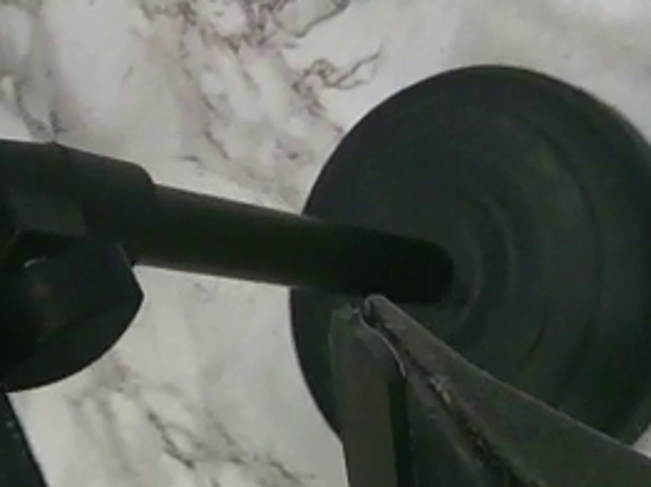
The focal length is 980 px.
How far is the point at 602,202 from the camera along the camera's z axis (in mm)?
228

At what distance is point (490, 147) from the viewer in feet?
0.809

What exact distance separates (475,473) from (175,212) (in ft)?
0.326

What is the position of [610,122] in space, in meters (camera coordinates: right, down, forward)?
(0.065, -0.028, 0.236)

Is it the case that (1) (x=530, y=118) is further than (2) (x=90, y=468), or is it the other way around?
(2) (x=90, y=468)

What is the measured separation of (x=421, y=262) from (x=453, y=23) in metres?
0.082

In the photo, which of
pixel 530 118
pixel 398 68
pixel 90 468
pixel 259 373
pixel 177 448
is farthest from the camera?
pixel 90 468

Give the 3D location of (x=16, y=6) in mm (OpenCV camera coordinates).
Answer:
(-151, -116, 457)

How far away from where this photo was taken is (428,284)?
23.9 cm

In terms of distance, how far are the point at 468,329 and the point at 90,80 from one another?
22.6cm

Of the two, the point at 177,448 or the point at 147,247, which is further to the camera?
the point at 177,448

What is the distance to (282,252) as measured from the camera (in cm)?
19.5

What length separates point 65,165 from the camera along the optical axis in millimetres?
158

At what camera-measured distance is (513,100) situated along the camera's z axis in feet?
0.811

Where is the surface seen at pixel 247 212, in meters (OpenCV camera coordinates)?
(-0.015, -0.006, 0.190)

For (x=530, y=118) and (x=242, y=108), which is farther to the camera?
(x=242, y=108)

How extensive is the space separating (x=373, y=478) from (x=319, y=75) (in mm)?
206

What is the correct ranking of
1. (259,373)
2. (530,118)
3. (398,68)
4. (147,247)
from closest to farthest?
(147,247) < (530,118) < (398,68) < (259,373)

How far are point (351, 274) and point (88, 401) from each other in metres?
0.196

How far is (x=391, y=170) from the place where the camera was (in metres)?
0.265

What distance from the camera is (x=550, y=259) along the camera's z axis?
232 millimetres

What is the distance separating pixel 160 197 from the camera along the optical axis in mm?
171

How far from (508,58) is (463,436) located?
0.628 feet
